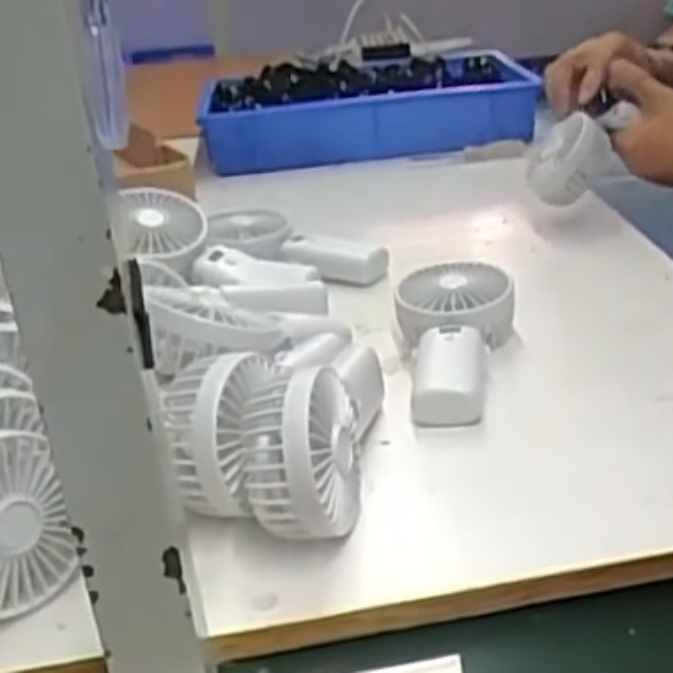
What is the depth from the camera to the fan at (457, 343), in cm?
72.4
